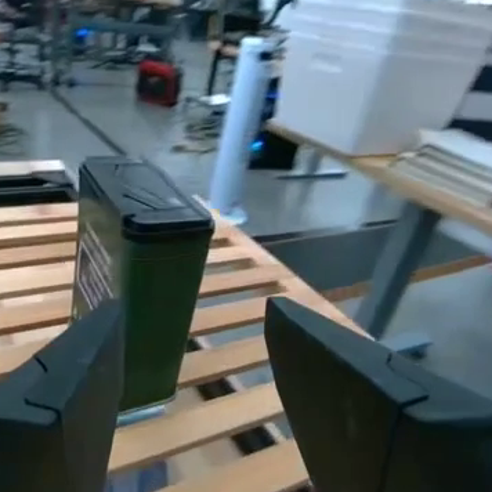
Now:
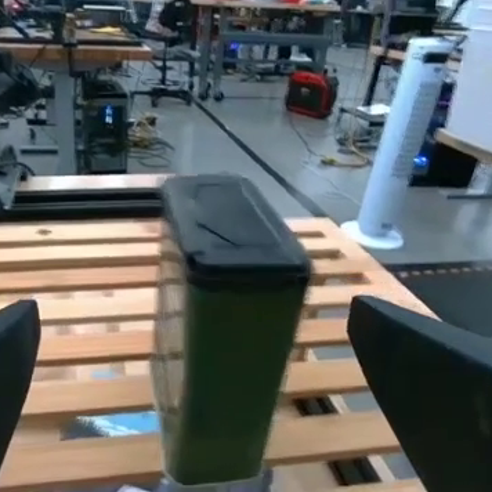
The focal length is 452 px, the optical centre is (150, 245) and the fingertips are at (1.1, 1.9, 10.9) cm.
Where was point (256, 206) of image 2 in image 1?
[163, 180]
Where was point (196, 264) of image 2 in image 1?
[131, 224]
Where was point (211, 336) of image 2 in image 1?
[144, 283]
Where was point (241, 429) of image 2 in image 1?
[160, 363]
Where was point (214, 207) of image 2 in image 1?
[132, 182]
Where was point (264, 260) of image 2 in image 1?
[180, 218]
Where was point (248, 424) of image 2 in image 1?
[165, 359]
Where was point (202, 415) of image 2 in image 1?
[135, 351]
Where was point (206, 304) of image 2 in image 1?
[140, 255]
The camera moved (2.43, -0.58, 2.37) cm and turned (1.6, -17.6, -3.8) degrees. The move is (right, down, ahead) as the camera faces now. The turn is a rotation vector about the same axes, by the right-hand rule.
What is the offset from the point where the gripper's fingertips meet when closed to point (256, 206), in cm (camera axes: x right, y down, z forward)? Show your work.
In image 1: (163, 180)
Lens distortion: small
Corrected for the turn = (163, 180) rotated by (-1.6, 17.6, 3.8) degrees = (312, 195)
Parallax in x = 312 - 256 = 56 px
Pixels from centre = 312 - 150 = 162 px
Depth = (focal length * move right - pixels from centre * move ahead) / parallax = (452 * 2.43 - 162 * 2.37) / 56 = (1098.36 - 383.94) / 56 = 714.42 / 56 = 12.8 cm
Right of the camera = (x - centre x) * depth / focal length = (256 - 150) * 12.8 / 452 = 3.0 cm
Down from the camera = (y - centre y) * depth / focal length = (206 - 245) * 12.8 / 452 = -1.1 cm
Offset = (right, down, depth) - fingertips = (3.0, -1.1, 12.8) - (1.1, 1.9, 10.9) = (1.9, -3.0, 1.9) cm
Would closing now pinch that exact spot? no
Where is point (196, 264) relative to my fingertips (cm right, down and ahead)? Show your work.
In image 1: (131, 224)
Lens distortion: small
Corrected for the turn = (131, 224) rotated by (-1.6, 17.6, 3.8) degrees = (274, 240)
Parallax in x = 274 - 196 = 78 px
Pixels from centre = 274 - 150 = 124 px
Depth = (focal length * move right - pixels from centre * move ahead) / parallax = (452 * 2.43 - 124 * 2.37) / 78 = (1098.36 - 293.88) / 78 = 804.48 / 78 = 10.3 cm
Right of the camera = (x - centre x) * depth / focal length = (196 - 150) * 10.3 / 452 = 1.0 cm
Down from the camera = (y - centre y) * depth / focal length = (264 - 245) * 10.3 / 452 = 0.4 cm
Offset = (right, down, depth) - fingertips = (1.0, 0.4, 10.3) - (1.1, 1.9, 10.9) = (-0.1, -1.5, -0.6) cm
Would closing now pinch that exact spot? maybe
